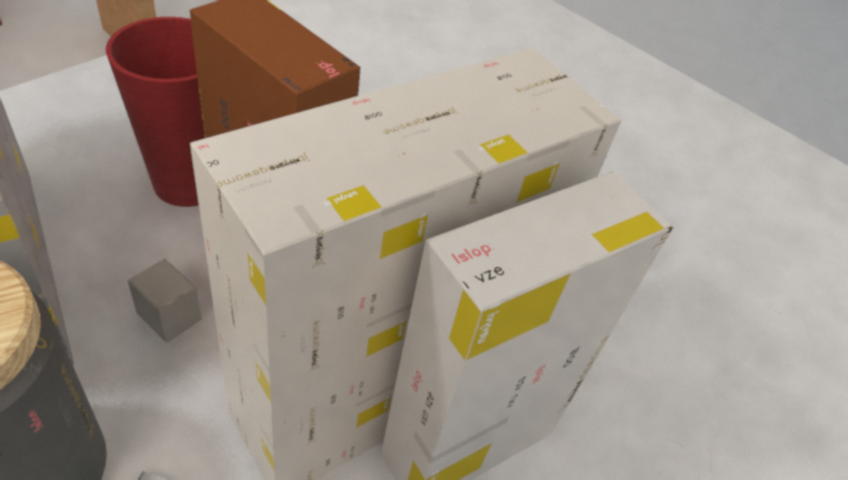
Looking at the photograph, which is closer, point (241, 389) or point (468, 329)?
point (468, 329)

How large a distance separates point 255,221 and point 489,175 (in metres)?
0.088

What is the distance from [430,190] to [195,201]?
11.40 inches

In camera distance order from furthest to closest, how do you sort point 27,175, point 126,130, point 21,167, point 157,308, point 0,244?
point 126,130 > point 27,175 > point 21,167 > point 157,308 > point 0,244

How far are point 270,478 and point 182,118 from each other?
21.9 centimetres

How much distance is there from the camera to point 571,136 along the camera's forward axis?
0.897ft

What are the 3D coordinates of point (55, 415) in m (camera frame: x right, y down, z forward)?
(-0.152, 0.072, 0.283)

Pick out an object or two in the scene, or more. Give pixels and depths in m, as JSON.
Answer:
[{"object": "block", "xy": [165, 300], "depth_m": 0.388}]

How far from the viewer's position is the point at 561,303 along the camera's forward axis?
0.868ft

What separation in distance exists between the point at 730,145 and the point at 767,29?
1965 millimetres

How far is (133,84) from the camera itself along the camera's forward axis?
1.306 ft

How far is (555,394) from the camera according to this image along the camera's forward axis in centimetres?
34.8

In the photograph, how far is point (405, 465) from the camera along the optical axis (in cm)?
34.8

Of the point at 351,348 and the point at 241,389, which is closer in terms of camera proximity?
the point at 351,348

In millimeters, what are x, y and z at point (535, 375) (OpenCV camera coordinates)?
(50, 61, 309)

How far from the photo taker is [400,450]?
0.348 metres

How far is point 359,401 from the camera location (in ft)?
1.077

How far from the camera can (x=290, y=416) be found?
297mm
